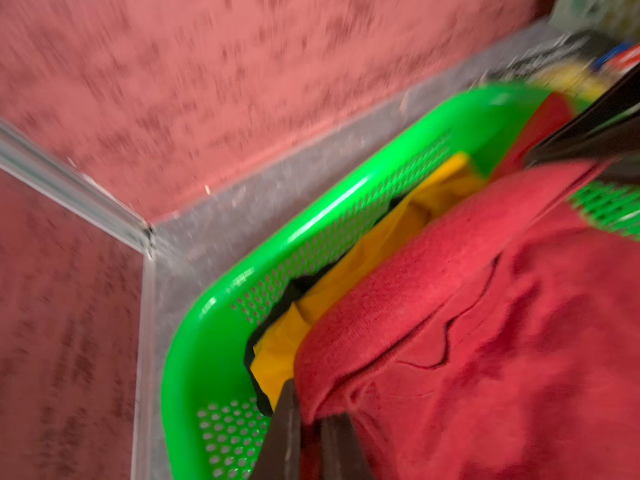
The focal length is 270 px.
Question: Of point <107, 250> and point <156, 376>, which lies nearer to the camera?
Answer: point <156, 376>

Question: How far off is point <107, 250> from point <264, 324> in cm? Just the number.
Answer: 32.3

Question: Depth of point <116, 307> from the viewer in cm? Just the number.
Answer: 38.1

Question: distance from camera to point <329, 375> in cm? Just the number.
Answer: 8.1

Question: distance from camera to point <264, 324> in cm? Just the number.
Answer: 25.0

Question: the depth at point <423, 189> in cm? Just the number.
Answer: 25.6

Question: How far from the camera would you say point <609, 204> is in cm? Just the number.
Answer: 22.7

